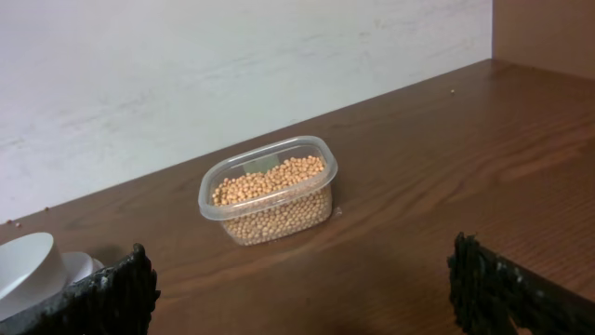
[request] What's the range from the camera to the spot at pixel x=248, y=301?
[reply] About 0.294 meters.
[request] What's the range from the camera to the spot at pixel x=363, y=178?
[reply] About 0.411 meters.
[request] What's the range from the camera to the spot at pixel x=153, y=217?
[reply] About 0.472 meters.
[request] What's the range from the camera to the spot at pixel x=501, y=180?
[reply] About 0.337 meters.
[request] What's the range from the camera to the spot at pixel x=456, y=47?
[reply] About 0.634 meters.
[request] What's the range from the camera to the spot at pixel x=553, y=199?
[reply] About 0.296 meters.
